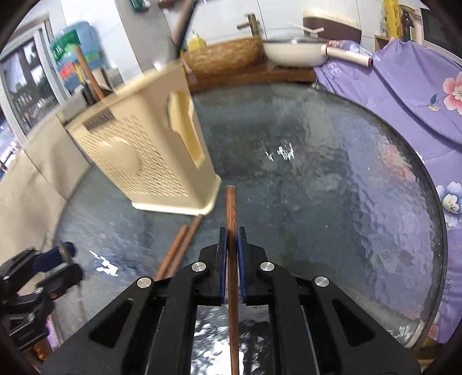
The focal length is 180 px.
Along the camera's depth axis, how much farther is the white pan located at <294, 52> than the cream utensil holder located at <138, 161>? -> about 32.3 centimetres
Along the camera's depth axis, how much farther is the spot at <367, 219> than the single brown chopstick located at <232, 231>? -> about 3.0 centimetres
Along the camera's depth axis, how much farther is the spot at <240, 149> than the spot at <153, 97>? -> about 17.1 centimetres
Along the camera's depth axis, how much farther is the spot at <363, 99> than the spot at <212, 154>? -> about 13.6 centimetres
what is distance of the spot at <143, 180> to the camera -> about 17.8 centimetres
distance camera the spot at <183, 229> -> about 19.5 centimetres
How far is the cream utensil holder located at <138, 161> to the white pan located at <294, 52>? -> about 64.4 centimetres
